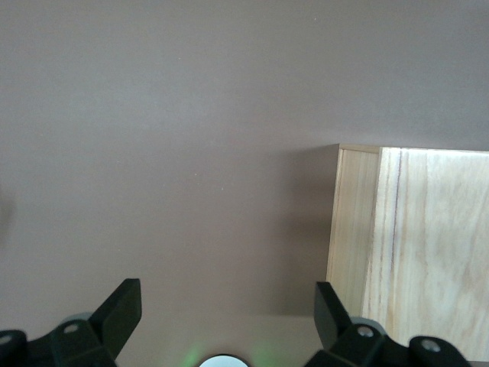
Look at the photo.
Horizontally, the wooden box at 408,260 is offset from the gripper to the right.
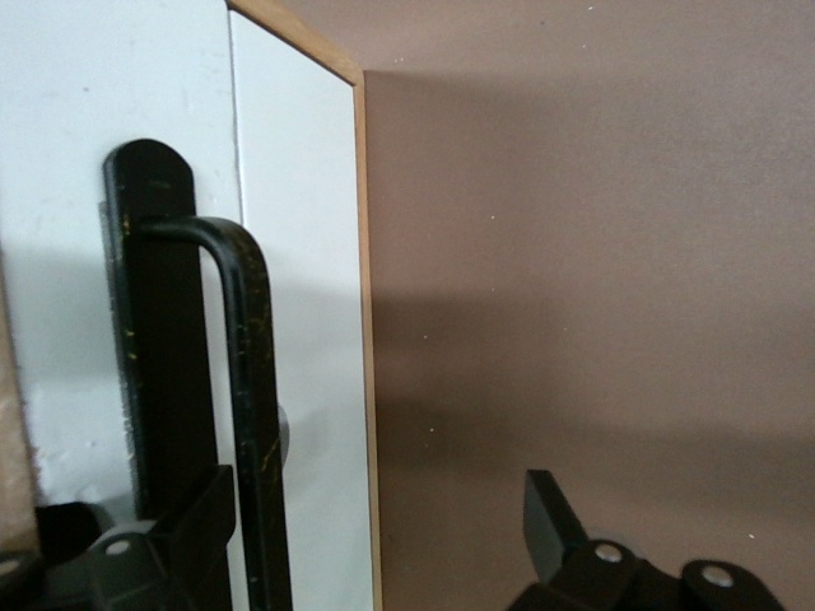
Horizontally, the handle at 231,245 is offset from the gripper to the left.
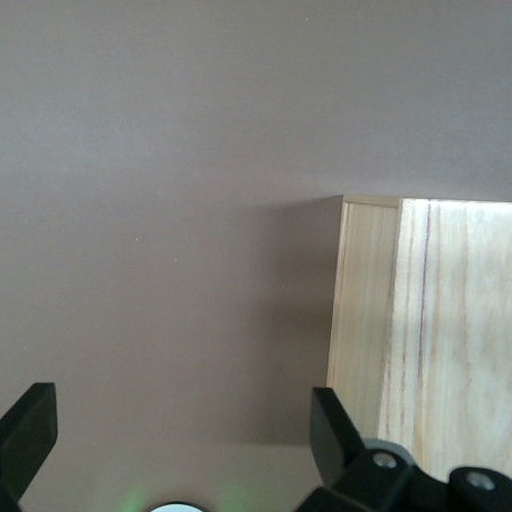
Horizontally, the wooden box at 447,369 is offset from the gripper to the right.
